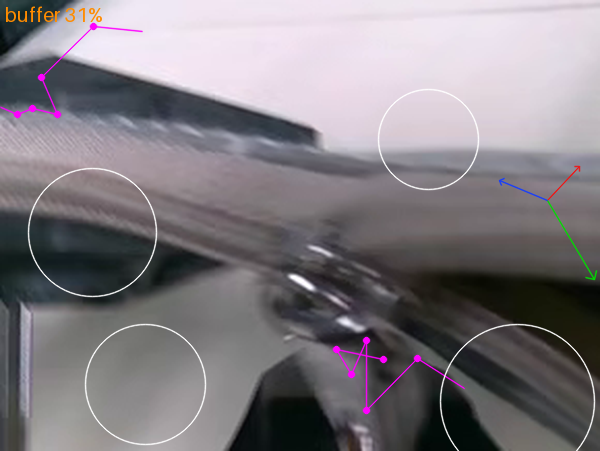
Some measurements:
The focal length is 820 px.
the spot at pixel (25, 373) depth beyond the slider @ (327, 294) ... 75 mm
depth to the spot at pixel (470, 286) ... 73 mm
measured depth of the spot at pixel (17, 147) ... 88 mm
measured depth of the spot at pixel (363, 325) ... 70 mm
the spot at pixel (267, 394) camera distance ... 70 mm
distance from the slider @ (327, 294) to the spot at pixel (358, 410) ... 10 mm
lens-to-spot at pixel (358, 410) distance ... 67 mm
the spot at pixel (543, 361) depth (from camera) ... 70 mm
